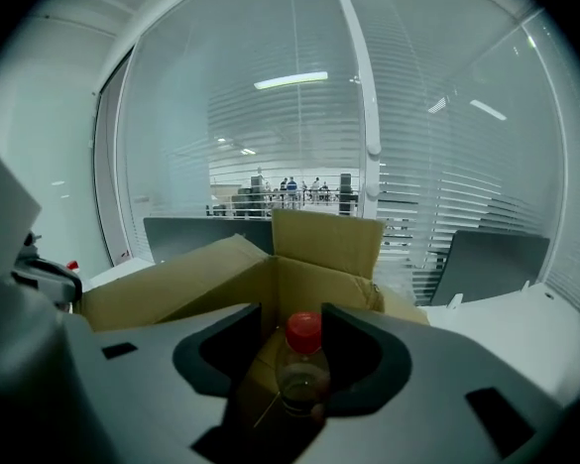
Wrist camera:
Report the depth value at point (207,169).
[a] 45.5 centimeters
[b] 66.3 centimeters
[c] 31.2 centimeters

a

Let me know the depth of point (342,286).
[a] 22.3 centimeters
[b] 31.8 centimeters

a

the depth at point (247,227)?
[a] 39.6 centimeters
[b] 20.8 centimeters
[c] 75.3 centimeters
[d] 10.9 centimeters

a

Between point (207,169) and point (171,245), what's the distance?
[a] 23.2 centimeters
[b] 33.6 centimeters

b

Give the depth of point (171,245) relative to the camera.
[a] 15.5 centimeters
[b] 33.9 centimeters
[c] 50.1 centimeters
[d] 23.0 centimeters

c

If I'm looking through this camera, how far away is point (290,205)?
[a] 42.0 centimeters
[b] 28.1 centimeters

a

